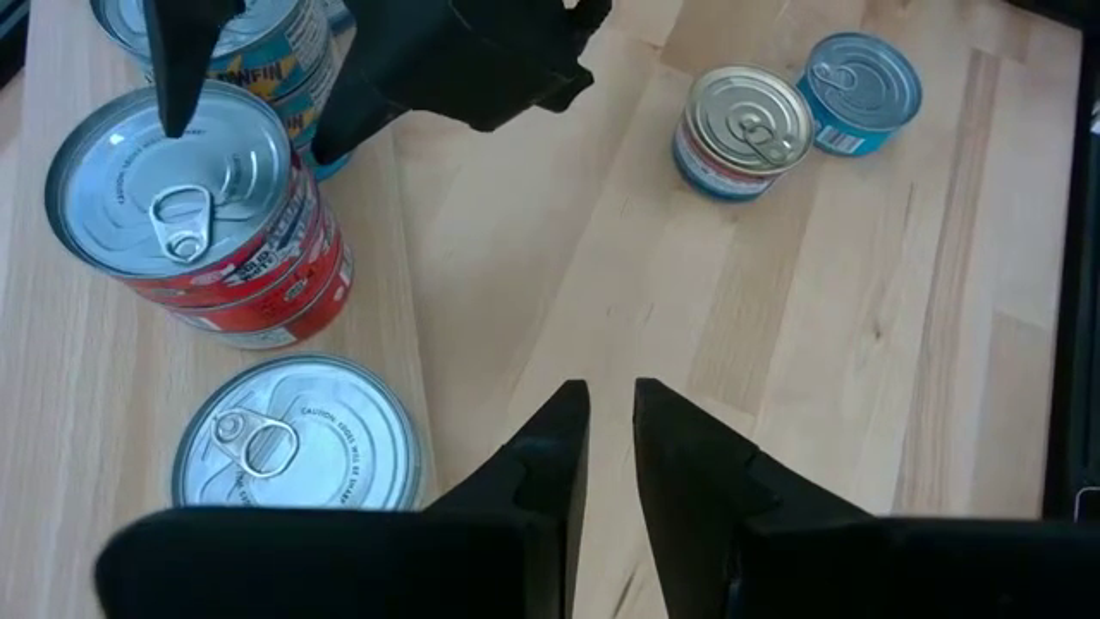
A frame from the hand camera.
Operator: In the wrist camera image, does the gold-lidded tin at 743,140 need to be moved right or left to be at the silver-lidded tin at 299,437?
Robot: left
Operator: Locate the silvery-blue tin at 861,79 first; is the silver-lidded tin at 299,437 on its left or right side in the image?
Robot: left
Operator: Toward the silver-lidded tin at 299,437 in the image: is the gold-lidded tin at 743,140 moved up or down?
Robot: down
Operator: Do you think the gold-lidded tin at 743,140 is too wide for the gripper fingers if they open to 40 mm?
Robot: yes
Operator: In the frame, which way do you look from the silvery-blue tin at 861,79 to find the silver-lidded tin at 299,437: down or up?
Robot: down
